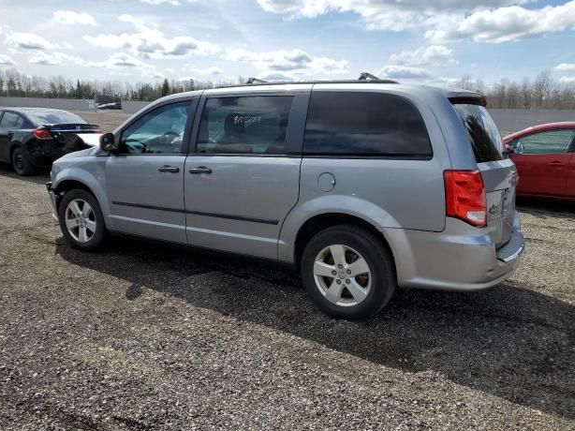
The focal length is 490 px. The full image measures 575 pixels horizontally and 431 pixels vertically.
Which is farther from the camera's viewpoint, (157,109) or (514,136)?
(514,136)

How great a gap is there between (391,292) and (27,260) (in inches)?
154

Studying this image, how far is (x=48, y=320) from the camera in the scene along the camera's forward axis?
380 centimetres

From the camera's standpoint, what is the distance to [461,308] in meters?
4.16

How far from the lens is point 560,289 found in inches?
183

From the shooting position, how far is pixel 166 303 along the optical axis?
13.8 feet

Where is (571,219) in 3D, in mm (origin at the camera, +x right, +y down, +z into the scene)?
(4454, 66, 7634)

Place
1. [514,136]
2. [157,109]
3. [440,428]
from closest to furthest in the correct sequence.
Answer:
[440,428] < [157,109] < [514,136]

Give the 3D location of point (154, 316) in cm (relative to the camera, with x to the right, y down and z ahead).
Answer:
(-107, 81, 394)

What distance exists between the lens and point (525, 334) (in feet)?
12.1

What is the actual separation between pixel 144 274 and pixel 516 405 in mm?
3493

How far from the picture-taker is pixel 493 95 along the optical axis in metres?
64.9

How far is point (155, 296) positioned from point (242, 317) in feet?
2.95

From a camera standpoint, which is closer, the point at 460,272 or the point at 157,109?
the point at 460,272

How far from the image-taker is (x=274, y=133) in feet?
13.5

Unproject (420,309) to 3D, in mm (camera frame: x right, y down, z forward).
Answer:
(1122, 797, 4133)

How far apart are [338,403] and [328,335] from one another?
0.84 metres

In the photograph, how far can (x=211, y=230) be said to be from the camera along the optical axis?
4.48 meters

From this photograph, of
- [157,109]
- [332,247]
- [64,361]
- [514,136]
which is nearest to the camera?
[64,361]

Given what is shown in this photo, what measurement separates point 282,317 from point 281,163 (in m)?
1.24

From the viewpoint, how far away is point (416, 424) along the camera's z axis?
2.63m

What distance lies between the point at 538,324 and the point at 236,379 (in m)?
2.46

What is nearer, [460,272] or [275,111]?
[460,272]
